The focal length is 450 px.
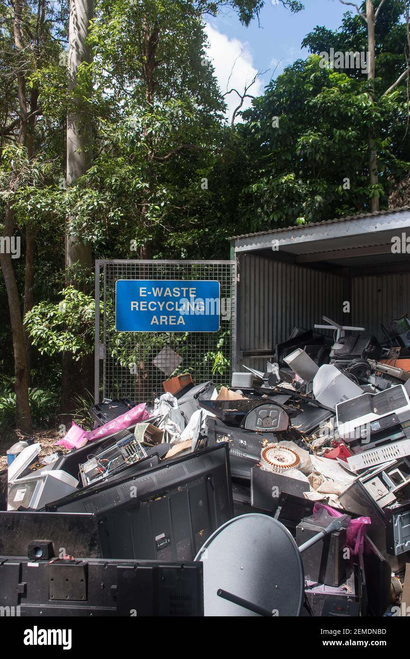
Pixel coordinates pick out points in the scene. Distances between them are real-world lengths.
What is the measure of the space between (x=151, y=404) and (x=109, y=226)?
9.82ft

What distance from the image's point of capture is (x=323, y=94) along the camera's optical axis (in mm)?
7863

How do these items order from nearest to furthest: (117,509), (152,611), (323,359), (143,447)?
(152,611) < (117,509) < (143,447) < (323,359)

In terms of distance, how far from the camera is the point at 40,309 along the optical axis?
682cm

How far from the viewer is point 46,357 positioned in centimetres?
1123

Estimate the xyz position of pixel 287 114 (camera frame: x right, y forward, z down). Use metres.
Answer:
(1.52, 8.30, -3.98)

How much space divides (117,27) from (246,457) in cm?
672

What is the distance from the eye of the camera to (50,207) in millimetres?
6906

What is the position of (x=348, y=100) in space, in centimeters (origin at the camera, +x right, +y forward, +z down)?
(255, 795, -405)

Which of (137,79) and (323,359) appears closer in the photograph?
(323,359)

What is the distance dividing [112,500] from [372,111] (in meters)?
8.34

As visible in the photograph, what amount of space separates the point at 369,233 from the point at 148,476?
4.30m

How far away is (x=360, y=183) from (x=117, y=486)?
8312 mm

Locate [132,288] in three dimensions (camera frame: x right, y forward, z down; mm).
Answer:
(-947, 5836, -540)

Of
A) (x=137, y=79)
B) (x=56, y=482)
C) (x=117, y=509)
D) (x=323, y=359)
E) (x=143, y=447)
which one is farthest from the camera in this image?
(x=137, y=79)

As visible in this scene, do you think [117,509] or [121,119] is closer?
[117,509]

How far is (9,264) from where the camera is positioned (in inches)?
326

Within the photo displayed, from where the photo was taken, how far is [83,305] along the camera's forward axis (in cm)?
673

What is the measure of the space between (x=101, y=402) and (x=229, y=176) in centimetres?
506

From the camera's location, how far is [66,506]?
7.28ft

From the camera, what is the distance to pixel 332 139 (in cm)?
803

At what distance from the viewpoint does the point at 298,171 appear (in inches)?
333

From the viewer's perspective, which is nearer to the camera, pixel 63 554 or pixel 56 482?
pixel 63 554
